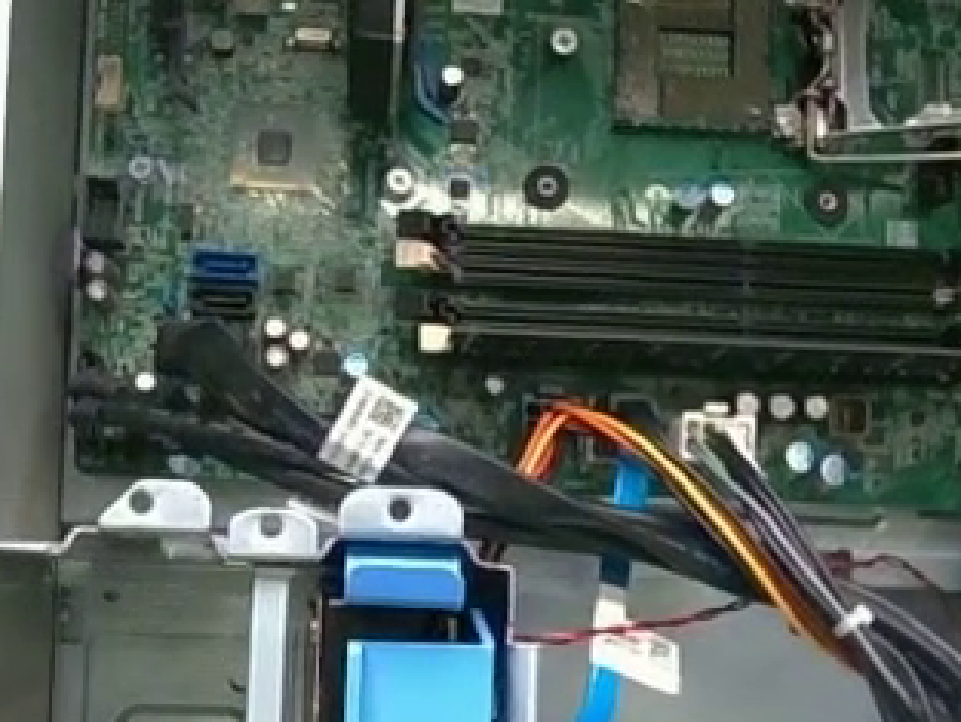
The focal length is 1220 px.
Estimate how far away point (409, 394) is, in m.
0.312
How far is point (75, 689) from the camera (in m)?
0.322
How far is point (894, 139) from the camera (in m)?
0.317
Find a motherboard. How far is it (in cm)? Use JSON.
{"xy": [449, 62], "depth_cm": 31.7}
